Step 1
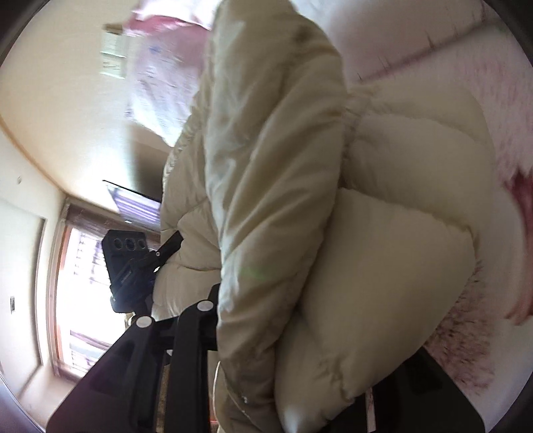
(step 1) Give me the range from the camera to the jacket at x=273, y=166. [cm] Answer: 7 cm from the camera.
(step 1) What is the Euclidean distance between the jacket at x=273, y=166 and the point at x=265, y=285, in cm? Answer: ~4 cm
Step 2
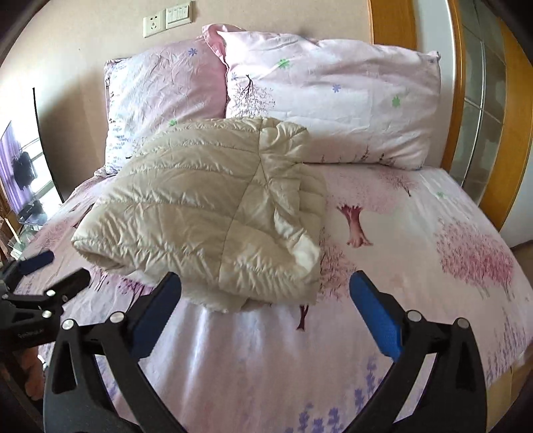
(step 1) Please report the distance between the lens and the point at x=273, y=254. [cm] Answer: I'd estimate 7 cm.
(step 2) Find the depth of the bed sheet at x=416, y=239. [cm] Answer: Close to 25 cm.
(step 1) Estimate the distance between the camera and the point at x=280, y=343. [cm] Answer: It's about 8 cm away.
